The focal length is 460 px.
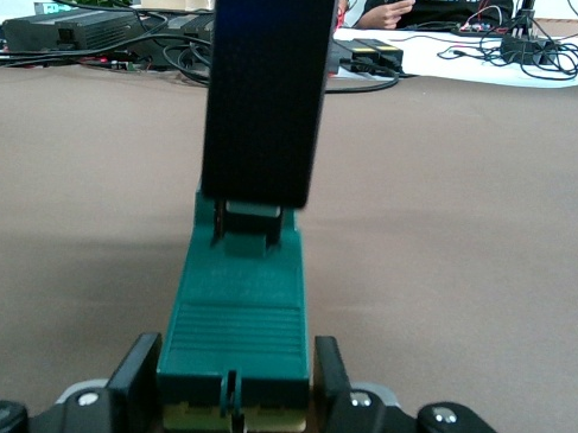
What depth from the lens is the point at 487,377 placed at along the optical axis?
0.555 ft

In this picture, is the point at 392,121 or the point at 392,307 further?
the point at 392,121

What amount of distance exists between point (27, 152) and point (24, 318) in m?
0.201

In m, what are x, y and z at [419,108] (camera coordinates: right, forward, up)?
(0.139, 0.494, 0.116)

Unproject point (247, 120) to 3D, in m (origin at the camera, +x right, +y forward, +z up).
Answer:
(-0.012, 0.129, 0.027)

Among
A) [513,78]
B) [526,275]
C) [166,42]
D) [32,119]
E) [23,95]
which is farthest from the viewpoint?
[513,78]

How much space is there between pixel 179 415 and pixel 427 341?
0.329 feet

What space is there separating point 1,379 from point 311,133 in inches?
5.35

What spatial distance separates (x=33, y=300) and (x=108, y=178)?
0.420 feet

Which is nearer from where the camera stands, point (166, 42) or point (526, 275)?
point (526, 275)

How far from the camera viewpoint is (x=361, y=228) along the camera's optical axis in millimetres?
261

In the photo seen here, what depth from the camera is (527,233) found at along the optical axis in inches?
10.40

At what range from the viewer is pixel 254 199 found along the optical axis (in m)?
0.138

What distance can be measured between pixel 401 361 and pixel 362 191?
0.149 m

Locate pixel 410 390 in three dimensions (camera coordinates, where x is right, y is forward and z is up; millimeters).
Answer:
(42, 162, -61)

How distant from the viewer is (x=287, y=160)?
13.4 centimetres

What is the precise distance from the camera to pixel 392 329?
0.622 feet

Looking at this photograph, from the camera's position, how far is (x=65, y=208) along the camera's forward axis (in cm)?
26.7

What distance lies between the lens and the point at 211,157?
0.133 meters

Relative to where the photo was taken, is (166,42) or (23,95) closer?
(23,95)

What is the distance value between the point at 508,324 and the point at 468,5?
1350mm

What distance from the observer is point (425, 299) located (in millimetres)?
207

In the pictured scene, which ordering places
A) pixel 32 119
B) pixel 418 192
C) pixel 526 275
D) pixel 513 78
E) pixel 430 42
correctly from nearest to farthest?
pixel 526 275
pixel 418 192
pixel 32 119
pixel 513 78
pixel 430 42
